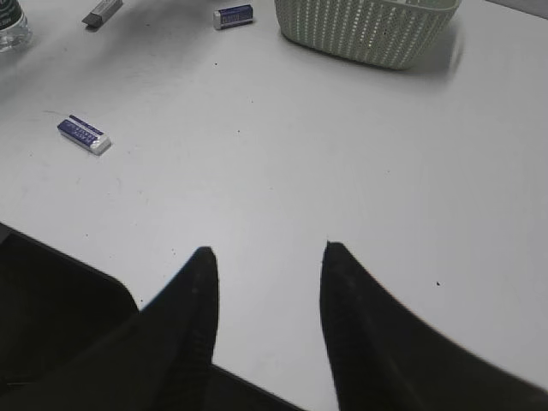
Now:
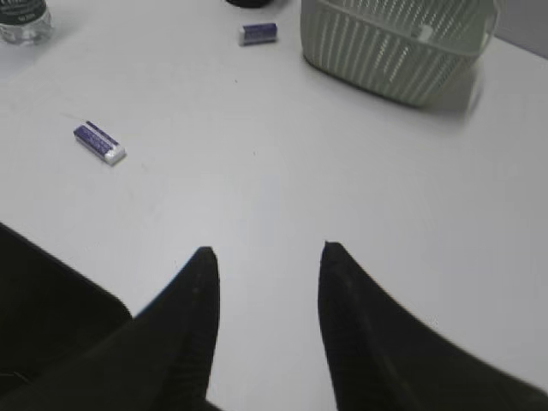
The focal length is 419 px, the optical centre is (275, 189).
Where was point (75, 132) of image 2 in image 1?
[59, 126]
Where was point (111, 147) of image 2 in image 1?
[96, 137]
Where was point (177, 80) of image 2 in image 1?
[157, 68]
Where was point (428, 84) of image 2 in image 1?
[407, 45]
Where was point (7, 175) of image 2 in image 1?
out of view
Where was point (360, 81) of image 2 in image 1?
[339, 51]
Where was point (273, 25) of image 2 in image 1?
[248, 6]
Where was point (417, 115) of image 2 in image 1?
[400, 79]
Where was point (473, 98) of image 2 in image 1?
[455, 57]
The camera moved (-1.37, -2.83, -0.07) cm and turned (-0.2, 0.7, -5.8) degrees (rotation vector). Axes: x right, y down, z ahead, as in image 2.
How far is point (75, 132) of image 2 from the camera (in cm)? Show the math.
Match in image 1: (59, 126)
Lens distortion: small
With the camera's turn undone = (59, 126) rotated by (0.2, -0.7, 5.8) degrees = (60, 102)
Parallax in y = 102 - 132 = -30 px
Pixels from centre = 102 - 189 = -87 px
Depth = (focal length · move down - pixels from centre · move ahead) / parallax = (419 · (-2.83) - (-87) · (-0.07)) / (-30) = (-1185.77 - 6.09) / (-30) = -1191.86 / (-30) = 39.7 cm
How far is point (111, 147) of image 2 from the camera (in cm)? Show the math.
Match in image 1: (96, 137)
Lens distortion: small
With the camera's turn undone = (96, 137) rotated by (0.2, -0.7, 5.8) degrees = (96, 117)
Parallax in y = 117 - 147 = -30 px
Pixels from centre = 117 - 189 = -72 px
Depth = (focal length · move down - pixels from centre · move ahead) / parallax = (419 · (-2.83) - (-72) · (-0.07)) / (-30) = (-1185.77 - 5.04) / (-30) = -1190.81 / (-30) = 39.7 cm
